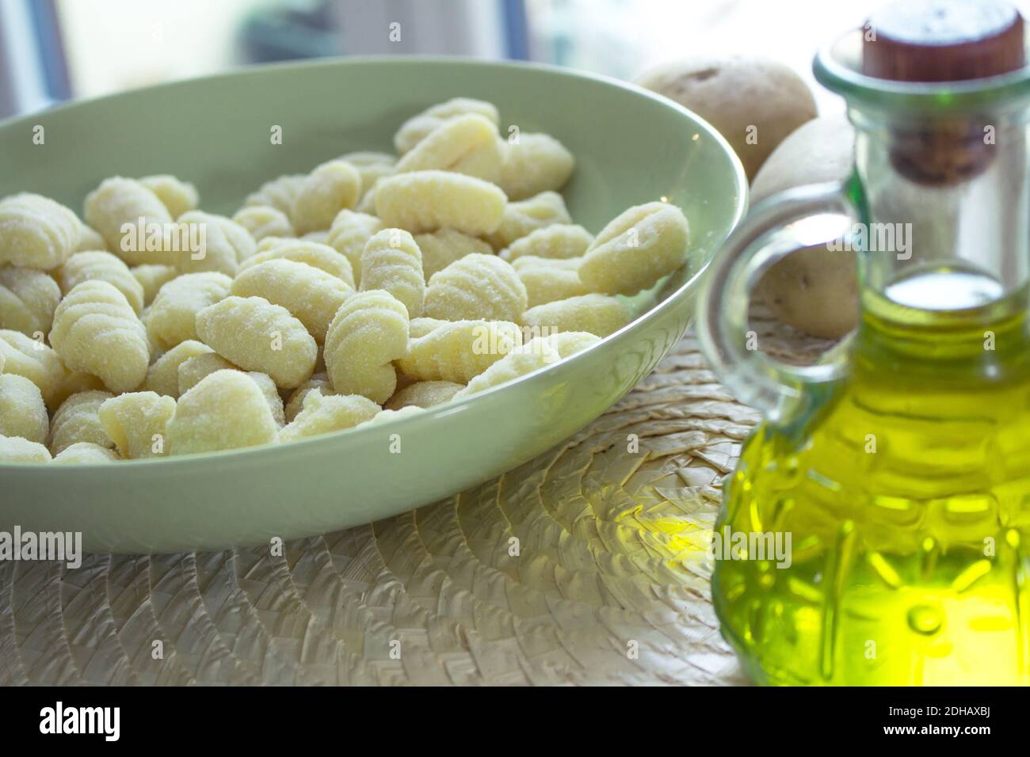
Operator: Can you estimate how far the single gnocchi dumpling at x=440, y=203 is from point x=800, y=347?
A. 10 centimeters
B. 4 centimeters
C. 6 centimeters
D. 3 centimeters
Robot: A
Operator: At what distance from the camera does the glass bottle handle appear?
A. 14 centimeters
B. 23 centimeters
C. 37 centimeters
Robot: C
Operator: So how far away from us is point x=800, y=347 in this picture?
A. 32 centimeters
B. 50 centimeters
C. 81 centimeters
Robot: B
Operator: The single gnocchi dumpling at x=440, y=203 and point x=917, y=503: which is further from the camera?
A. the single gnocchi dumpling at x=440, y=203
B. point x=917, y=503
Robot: A
